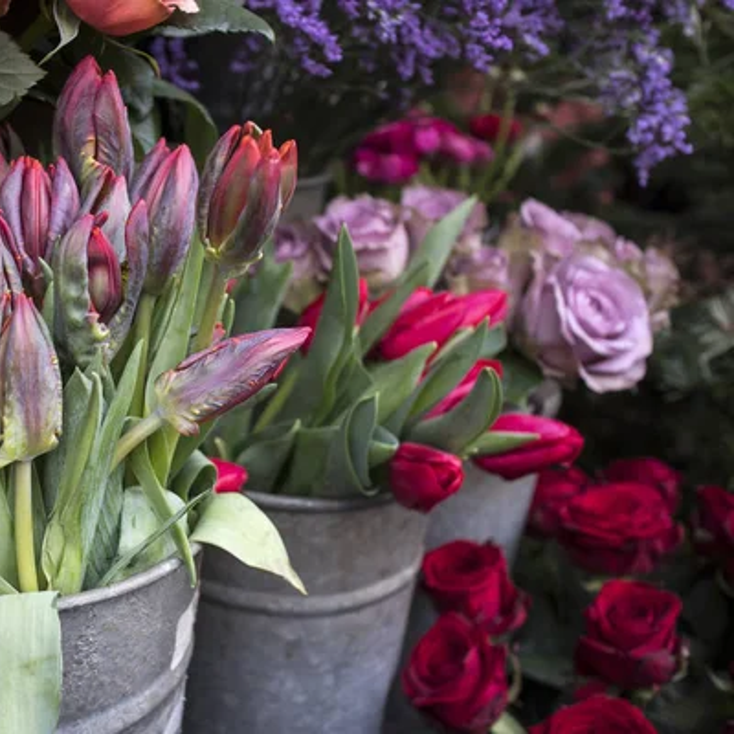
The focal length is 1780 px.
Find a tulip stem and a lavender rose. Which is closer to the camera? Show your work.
Tulip stem: at (24, 529), depth: about 64.6 cm
Lavender rose: at (586, 323), depth: about 105.3 cm
Compare the depths: 64.6 < 105.3
Closer to the camera: tulip stem
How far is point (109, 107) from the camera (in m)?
0.67
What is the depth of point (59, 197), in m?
0.66
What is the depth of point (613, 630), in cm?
98.6
